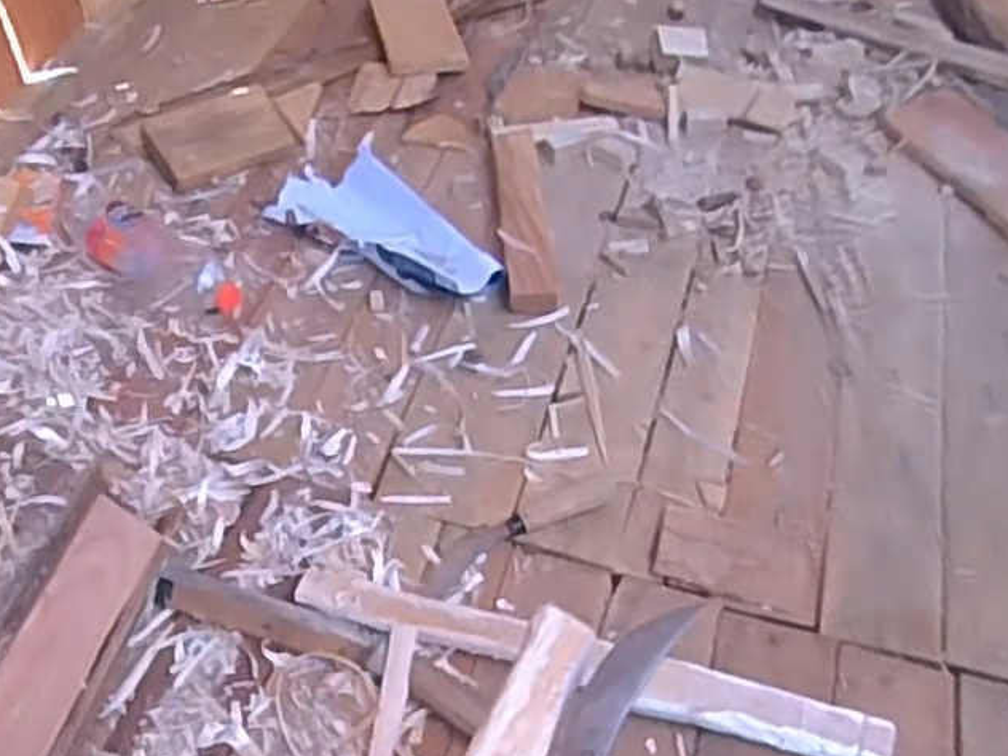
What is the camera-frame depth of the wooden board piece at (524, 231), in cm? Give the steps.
Edge pixels: (506, 126), (537, 315)
Actual size across the view ≈ 20.4 cm
Apparent size = √((537 - 506)² + (315 - 126)²) = 192 px
Focal length ≈ 1050 px
Depth = focal length × actual size / apparent size = 1050 × 20.4 / 192 = 111.6 cm
